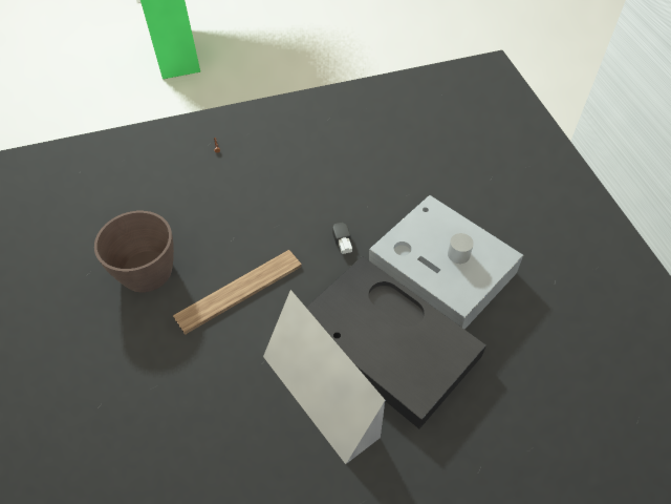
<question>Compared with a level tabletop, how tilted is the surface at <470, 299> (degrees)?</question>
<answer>0°.</answer>
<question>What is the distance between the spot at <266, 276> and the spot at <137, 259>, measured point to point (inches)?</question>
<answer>5.7 inches.</answer>
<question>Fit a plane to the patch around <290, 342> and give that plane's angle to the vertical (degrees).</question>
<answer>25°.</answer>
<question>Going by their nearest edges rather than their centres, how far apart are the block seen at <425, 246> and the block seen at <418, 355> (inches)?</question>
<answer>0.2 inches.</answer>
